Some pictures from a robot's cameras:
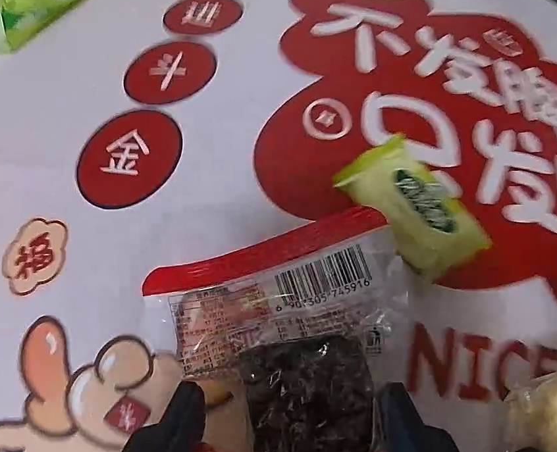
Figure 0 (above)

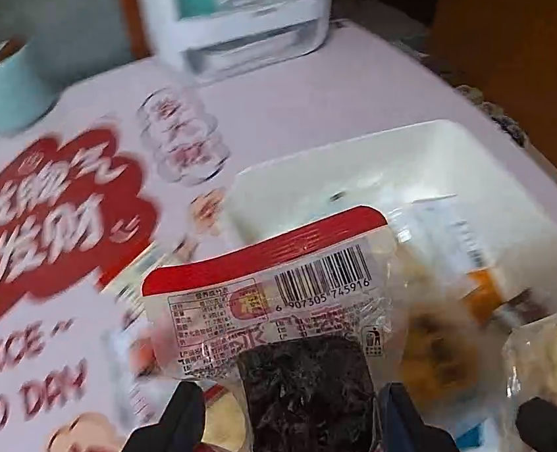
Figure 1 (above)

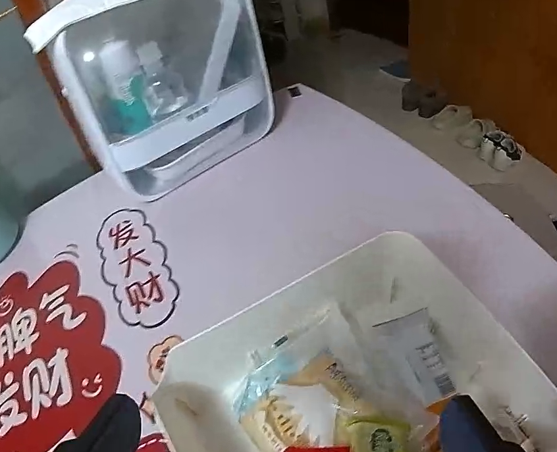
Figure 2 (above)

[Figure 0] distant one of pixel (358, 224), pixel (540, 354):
pixel (540, 354)
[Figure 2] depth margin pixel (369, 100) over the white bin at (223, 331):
180.2 cm
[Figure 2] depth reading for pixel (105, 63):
44.0 cm
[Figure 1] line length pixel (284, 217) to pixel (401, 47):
232.1 cm
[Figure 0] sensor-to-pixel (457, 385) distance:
15.6 cm
